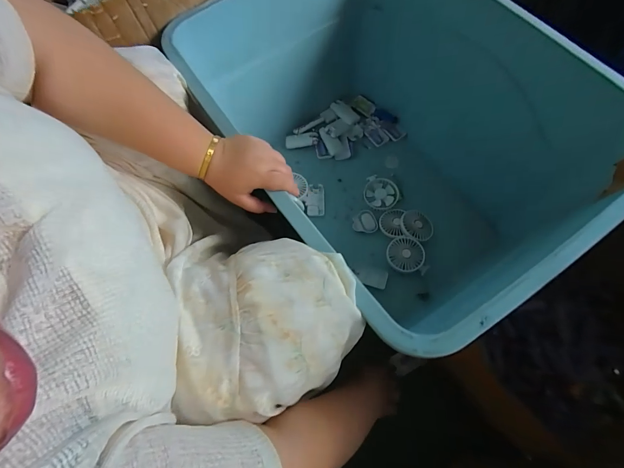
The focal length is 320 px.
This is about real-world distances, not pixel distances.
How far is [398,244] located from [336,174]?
26.8 centimetres

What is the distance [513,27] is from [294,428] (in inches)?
27.94

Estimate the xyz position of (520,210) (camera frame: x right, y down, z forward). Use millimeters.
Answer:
(465, -51, 715)

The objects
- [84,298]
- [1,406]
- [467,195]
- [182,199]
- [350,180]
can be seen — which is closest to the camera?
[1,406]

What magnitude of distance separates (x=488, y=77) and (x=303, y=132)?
462mm

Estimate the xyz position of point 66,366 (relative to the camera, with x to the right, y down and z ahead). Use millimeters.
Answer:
(-144, 78, 187)

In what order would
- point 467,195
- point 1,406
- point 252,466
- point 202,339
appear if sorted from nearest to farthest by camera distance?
point 1,406 < point 252,466 < point 202,339 < point 467,195

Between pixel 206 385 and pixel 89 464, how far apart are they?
0.143 m

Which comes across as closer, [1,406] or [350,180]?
[1,406]

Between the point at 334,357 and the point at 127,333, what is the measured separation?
0.736 ft

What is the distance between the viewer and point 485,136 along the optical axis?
740 mm

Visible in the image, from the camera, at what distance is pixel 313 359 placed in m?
0.343

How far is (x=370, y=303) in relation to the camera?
0.378 m

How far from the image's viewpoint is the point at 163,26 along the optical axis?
564mm

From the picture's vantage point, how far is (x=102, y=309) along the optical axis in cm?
22.3

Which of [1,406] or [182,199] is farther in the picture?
[182,199]

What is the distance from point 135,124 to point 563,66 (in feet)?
2.182

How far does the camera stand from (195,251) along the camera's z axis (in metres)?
0.426

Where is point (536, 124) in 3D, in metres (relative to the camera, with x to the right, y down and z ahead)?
(0.446, -0.218, 0.636)

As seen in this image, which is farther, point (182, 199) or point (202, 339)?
point (182, 199)

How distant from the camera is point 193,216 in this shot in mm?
538

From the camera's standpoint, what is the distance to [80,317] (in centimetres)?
21.4

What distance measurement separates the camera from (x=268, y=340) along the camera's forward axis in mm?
321
